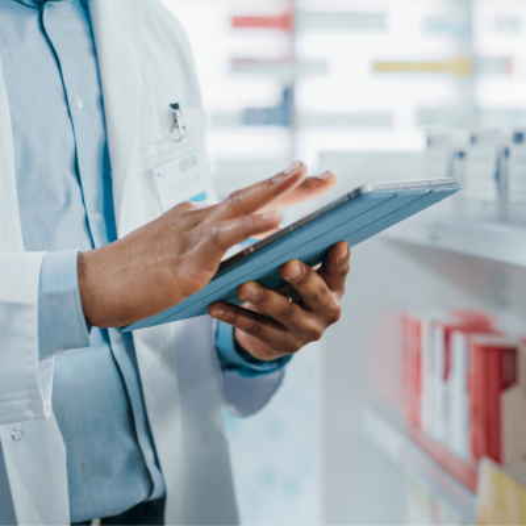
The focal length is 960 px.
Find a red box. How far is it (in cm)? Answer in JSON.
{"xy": [412, 366], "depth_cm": 115.9}
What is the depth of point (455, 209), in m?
0.975
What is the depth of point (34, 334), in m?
0.620
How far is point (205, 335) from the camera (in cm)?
88.5
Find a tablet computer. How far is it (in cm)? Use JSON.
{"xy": [310, 241], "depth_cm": 63.2}
